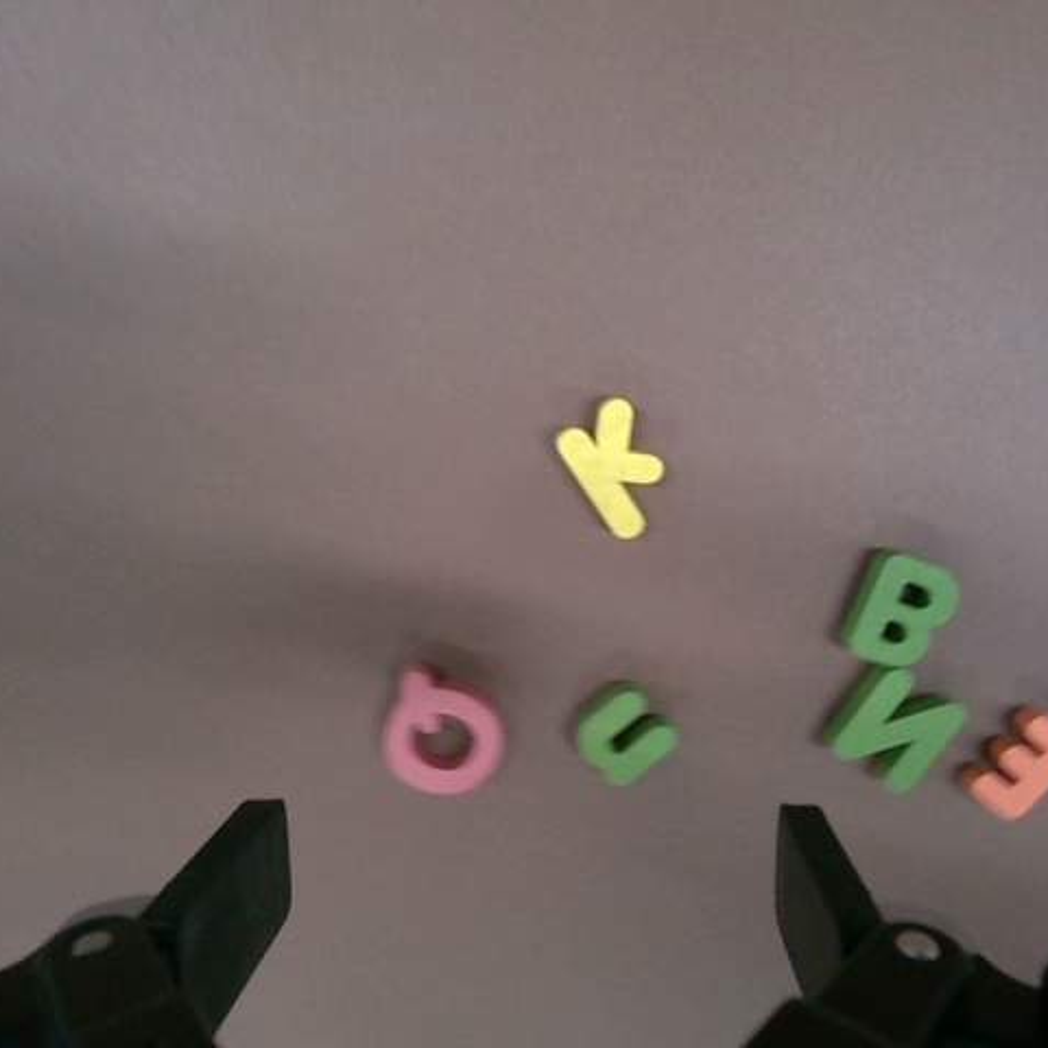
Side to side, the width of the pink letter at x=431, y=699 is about 3 centimeters.
